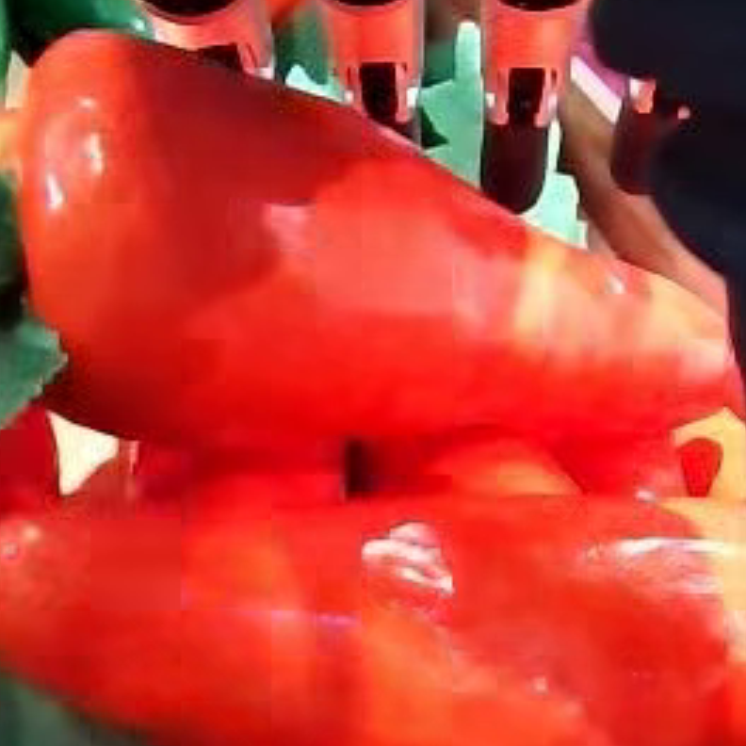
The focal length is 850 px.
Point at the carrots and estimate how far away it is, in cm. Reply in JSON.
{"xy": [368, 269], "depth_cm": 9.4}
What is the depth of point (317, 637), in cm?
8.8
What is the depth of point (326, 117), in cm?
9.9
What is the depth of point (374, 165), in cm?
9.9
